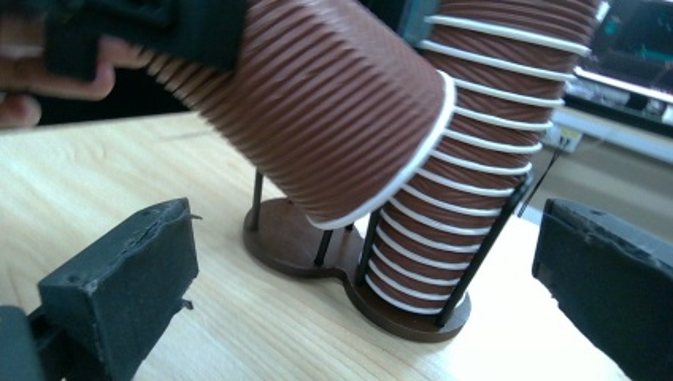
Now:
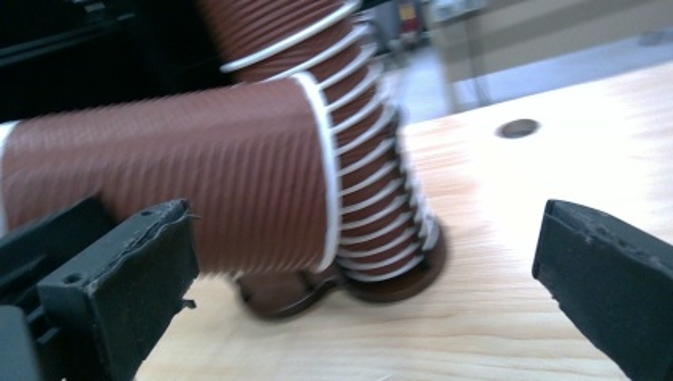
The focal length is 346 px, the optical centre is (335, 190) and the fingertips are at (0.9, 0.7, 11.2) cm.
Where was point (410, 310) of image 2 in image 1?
[401, 351]
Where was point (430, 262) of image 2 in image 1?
[446, 323]
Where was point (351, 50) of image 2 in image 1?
[553, 86]
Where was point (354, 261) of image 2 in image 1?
[378, 264]
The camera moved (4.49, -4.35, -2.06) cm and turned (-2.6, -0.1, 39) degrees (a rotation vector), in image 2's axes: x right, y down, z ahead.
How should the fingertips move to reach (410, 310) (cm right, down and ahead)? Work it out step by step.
In image 1: (401, 351)
Lens distortion: small
Without the rotation = (401, 351) rotated by (2.6, 0.1, -39) degrees = (481, 258)
Disparity in x = 481 − 410 = 71 px
Pixels from centre = 481 − 335 = 146 px
Depth = (focal length × move right − pixels from centre × move ahead) ÷ disparity = (346 × 4.49 − 146 × (-2.06)) ÷ 71 = (1553.54 − (-300.76)) ÷ 71 = 1854.3 ÷ 71 = 26.1 cm
Right of the camera = (x − centre x) × depth ÷ focal length = (410 − 335) × 26.1 ÷ 346 = 5.7 cm
Down from the camera = (y − centre y) × depth ÷ focal length = (310 − 190) × 26.1 ÷ 346 = 9.1 cm
Offset = (right, down, depth) − fingertips = (5.7, 9.1, 26.1) − (0.9, 0.7, 11.2) = (4.8, 8.4, 14.9) cm
Would closing now pinch that exact spot? no
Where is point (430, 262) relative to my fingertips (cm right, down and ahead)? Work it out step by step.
In image 1: (446, 323)
Lens distortion: small
Without the rotation = (446, 323) rotated by (2.6, 0.1, -39) degrees = (499, 209)
Disparity in x = 499 − 430 = 69 px
Pixels from centre = 499 − 335 = 164 px
Depth = (focal length × move right − pixels from centre × move ahead) ÷ disparity = (346 × 4.49 − 164 × (-2.06)) ÷ 69 = (1553.54 − (-337.84)) ÷ 69 = 1891.38 ÷ 69 = 27.4 cm
Right of the camera = (x − centre x) × depth ÷ focal length = (430 − 335) × 27.4 ÷ 346 = 7.5 cm
Down from the camera = (y − centre y) × depth ÷ focal length = (262 − 190) × 27.4 ÷ 346 = 5.7 cm
Offset = (right, down, depth) − fingertips = (7.5, 5.7, 27.4) − (0.9, 0.7, 11.2) = (6.6, 5.0, 16.2) cm
Would closing now pinch that exact spot? no
